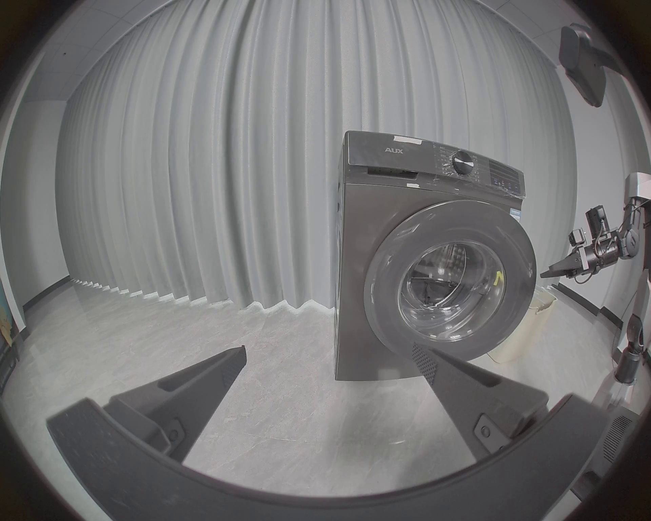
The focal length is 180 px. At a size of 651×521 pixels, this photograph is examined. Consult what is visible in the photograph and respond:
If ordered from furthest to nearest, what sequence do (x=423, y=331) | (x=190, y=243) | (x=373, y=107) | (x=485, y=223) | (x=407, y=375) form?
(x=190, y=243)
(x=373, y=107)
(x=407, y=375)
(x=423, y=331)
(x=485, y=223)

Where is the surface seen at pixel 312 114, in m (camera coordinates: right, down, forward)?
(-0.064, -0.740, 0.734)

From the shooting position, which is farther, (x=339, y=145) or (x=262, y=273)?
(x=262, y=273)

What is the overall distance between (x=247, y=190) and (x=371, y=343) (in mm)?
909

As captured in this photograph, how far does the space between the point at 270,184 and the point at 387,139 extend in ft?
2.32

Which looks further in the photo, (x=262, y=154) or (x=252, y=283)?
(x=252, y=283)

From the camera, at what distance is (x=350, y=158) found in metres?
0.35

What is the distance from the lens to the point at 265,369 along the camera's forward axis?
66.7 centimetres

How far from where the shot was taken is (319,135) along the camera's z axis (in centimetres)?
76.0

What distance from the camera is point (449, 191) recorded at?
36.2cm

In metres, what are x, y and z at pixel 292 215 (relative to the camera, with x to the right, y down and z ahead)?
(-0.170, -0.235, 0.896)

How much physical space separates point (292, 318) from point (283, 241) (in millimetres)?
460

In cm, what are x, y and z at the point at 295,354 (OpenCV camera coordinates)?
(-13.8, 44.5, 75.7)

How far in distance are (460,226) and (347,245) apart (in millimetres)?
317

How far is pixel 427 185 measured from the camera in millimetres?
361

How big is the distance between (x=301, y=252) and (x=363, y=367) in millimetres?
669

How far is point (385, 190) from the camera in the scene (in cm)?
37.5

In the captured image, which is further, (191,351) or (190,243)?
(190,243)

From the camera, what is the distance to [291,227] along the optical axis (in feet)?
2.99

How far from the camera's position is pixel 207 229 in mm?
938

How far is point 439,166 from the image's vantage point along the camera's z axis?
0.34 meters

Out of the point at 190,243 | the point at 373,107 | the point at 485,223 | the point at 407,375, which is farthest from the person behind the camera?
the point at 190,243

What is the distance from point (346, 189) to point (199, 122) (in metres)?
1.03
